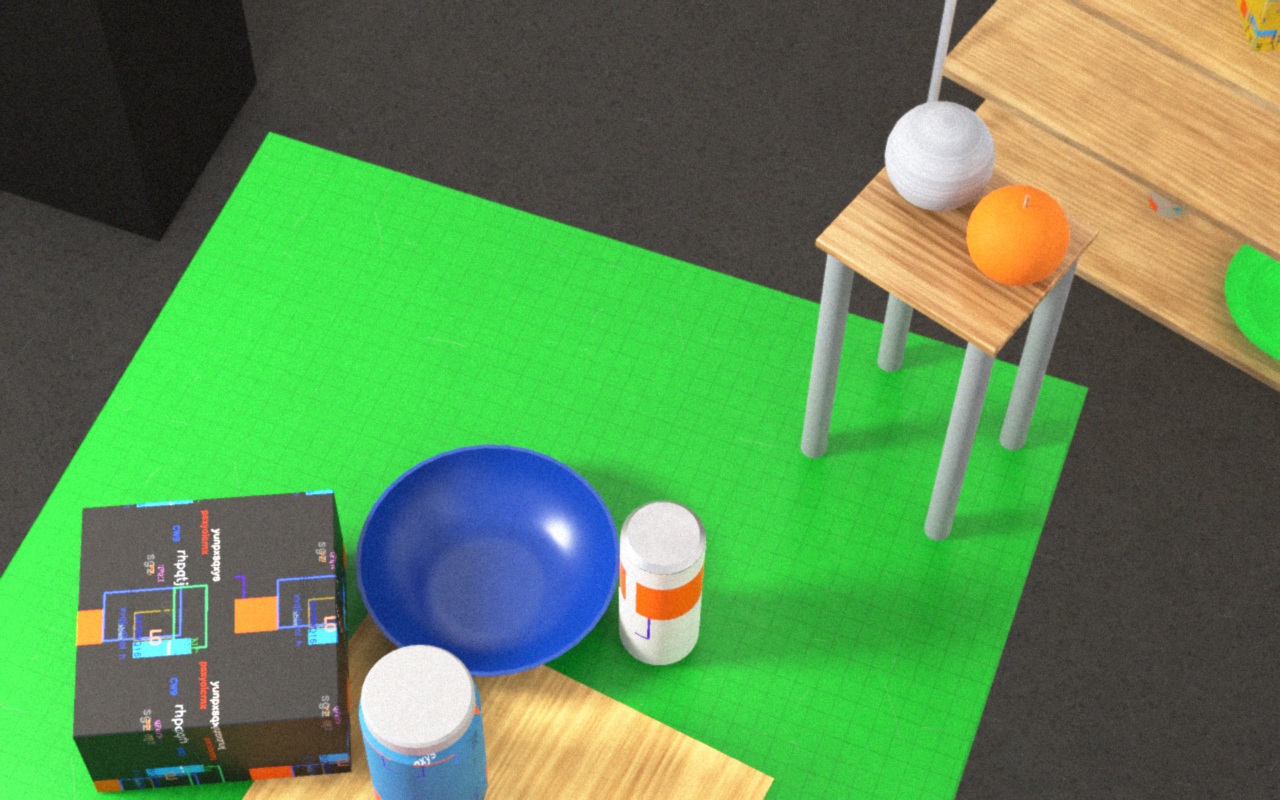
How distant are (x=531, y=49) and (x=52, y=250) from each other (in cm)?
66.4

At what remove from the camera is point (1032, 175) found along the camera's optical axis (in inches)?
114.12

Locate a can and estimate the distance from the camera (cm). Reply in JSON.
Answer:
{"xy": [661, 581], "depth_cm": 143.3}

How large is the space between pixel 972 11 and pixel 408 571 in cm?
173.5

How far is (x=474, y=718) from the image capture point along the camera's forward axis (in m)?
1.387

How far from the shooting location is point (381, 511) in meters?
1.552

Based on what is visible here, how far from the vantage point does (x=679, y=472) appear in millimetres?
1617

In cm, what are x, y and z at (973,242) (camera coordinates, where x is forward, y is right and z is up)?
(138.2, 19.9, 9.4)

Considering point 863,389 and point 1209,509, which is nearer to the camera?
point 863,389

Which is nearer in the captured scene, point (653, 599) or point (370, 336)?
point (653, 599)

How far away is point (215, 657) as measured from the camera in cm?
143.9

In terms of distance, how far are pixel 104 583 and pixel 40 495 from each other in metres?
1.226

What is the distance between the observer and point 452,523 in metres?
1.582

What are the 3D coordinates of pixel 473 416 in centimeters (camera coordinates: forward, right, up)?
(164.0, -11.8, -1.2)

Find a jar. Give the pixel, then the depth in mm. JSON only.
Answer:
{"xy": [423, 727], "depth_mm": 1364}

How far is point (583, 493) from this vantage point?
61.51 inches

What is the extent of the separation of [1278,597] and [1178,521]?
13.9 cm

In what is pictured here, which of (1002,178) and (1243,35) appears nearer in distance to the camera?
(1002,178)

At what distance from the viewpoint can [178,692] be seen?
1.426m
